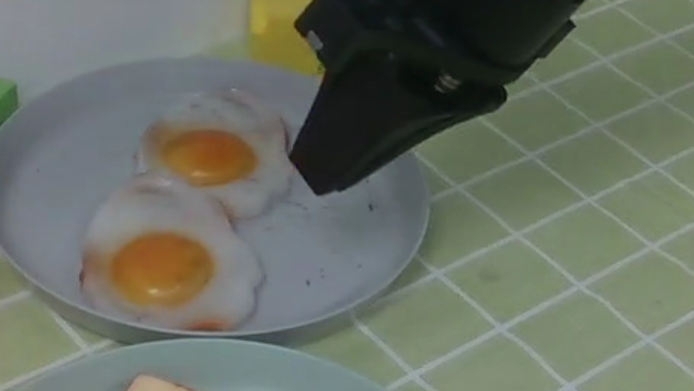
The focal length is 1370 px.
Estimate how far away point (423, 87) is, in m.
0.49
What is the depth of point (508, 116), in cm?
75.0
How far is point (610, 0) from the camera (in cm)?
88.3
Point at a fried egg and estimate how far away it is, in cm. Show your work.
Position in the image: (170, 272)
Opposite edges: (87, 228), (258, 285)
Apparent size = √((258 − 87)² + (285 − 228)²) = 180 px
True size ≈ 7.8 cm
Depth = focal length × true size ÷ apparent size = 1370 × 7.8 ÷ 180 = 59.4 cm
